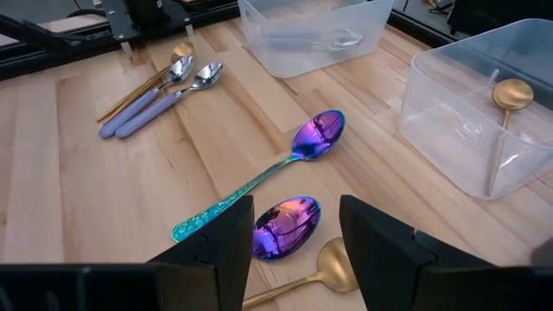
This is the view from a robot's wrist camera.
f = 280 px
What is the two-direction offset between the gripper axis and the gold spoon located at <320, 269> in cm? Answer in a sentence.
2.4 centimeters to the right and 10.1 centimeters down should do it.
Please state the horizontal and vertical adjustment that aligns the gripper's axis with the purple spoon located at <285, 226>. [cm] Tell me briefly.
Roughly 0.2 centimeters to the left and 7.2 centimeters down.
Robot, how far forward along the gripper's axis is the gold spoon located at <320, 269> from your fingertips in cm? Tell me briefly.
7.5 centimeters ahead.
